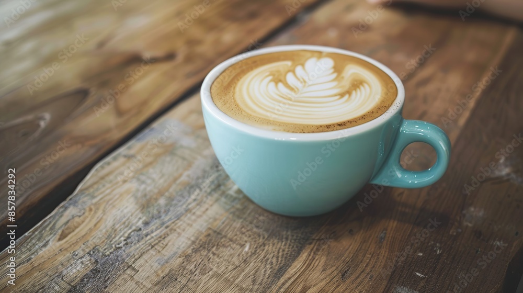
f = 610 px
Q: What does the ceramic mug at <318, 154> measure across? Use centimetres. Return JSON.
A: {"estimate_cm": 8.5}
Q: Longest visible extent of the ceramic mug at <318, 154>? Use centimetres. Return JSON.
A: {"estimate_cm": 12.0}
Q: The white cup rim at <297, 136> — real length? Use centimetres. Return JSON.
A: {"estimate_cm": 10.2}
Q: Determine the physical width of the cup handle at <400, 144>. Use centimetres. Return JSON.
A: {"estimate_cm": 3.1}
